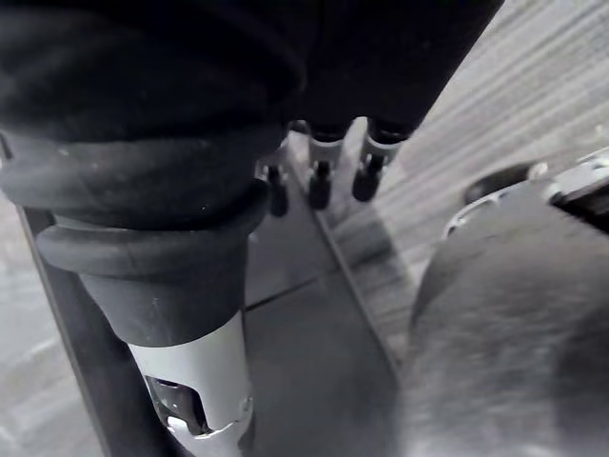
- Please tell me the depth of the surface at <506, 407> as seen from the camera. Use a full sentence.
- The distance between the lens and the surface at <506, 407> is 0.076 m.
- In this picture, how far from the camera is the surface at <204, 294>? Use a full sentence.
- In this image, the depth of the surface at <204, 294> is roughly 0.062 m.
- Please report the distance between the lens and the surface at <211, 357>. Use a full sentence.
- Looking through the camera, the surface at <211, 357> is about 0.069 m away.
- Let me know the depth of the surface at <601, 437>. Use a full sentence.
- In this image, the depth of the surface at <601, 437> is roughly 0.063 m.
